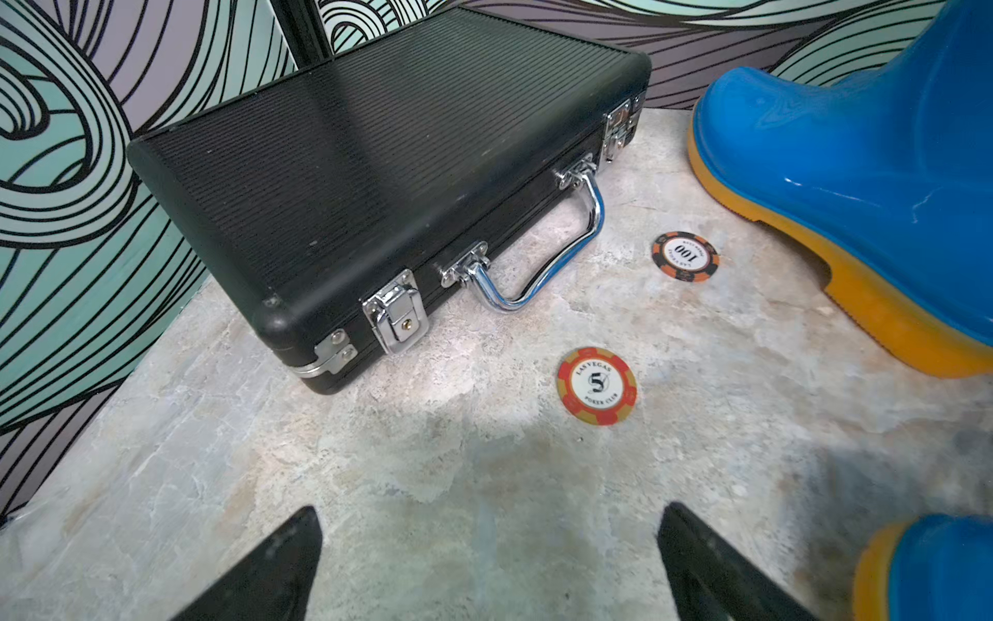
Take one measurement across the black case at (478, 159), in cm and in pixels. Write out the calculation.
True size ≈ 29.5 cm
Edges: (213, 275), (649, 86)
Size in pixels = sqrt((649 - 213)^2 + (275 - 86)^2) = 475 px
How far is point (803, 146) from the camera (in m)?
0.213
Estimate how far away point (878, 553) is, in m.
0.118
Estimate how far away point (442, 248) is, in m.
0.178
